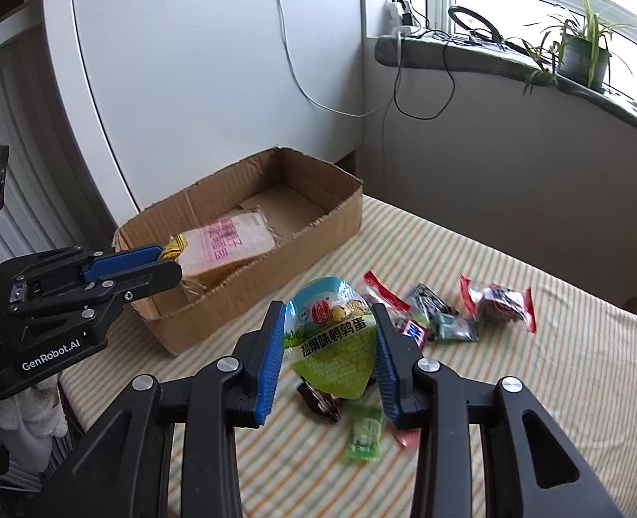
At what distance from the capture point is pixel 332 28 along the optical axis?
0.47m

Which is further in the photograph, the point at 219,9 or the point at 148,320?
the point at 219,9

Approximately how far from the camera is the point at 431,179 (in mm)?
685

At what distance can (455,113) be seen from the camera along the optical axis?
0.54 meters

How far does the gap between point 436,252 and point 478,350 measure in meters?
0.12

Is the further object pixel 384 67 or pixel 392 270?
pixel 384 67

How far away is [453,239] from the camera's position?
31.7cm

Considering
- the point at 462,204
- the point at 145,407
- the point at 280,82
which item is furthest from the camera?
the point at 462,204

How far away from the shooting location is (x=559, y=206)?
0.48 meters

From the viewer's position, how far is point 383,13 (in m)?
0.54

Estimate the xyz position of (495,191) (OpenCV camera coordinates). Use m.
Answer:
(0.426, -0.155, 0.584)

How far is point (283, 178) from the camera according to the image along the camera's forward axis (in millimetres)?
412

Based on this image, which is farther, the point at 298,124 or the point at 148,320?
the point at 298,124

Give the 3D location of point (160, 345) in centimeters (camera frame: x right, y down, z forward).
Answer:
(-15.6, 8.8, 24.4)

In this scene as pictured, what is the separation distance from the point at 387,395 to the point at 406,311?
0.542 ft

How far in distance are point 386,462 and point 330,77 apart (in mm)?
666

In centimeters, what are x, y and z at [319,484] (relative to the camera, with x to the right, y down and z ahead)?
(0.0, 16.4, 16.1)

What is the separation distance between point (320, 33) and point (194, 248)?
49.7 centimetres

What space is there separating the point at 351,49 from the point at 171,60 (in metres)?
0.45

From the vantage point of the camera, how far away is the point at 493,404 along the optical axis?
2.51 inches

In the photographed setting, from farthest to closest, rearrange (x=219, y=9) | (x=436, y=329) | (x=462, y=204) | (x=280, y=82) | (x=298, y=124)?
(x=462, y=204), (x=298, y=124), (x=280, y=82), (x=219, y=9), (x=436, y=329)

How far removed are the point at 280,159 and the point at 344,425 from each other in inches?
13.48

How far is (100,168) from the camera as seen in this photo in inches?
10.59
